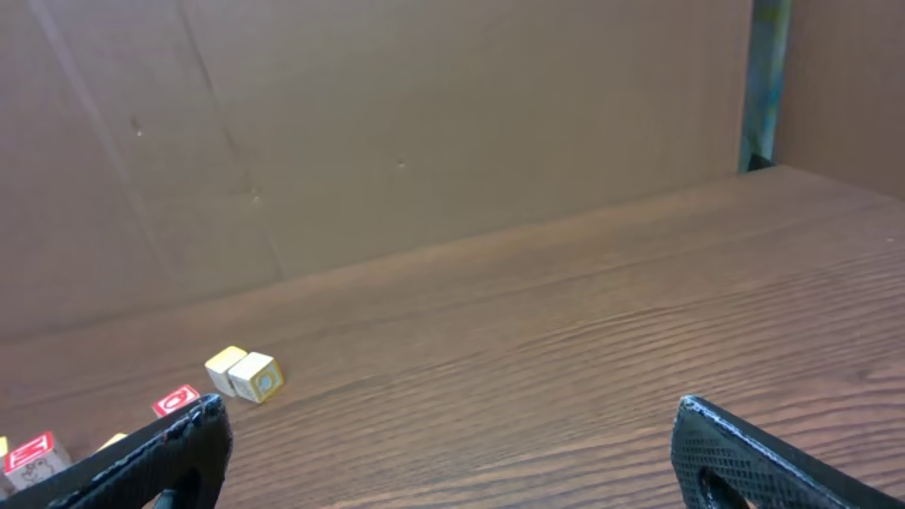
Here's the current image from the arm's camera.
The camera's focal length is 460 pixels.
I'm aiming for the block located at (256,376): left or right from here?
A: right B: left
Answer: B
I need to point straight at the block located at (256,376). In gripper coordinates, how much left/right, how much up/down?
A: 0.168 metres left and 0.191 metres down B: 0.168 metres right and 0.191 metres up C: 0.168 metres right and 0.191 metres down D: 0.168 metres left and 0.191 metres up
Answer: A
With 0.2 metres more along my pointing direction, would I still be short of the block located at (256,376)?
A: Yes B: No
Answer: A
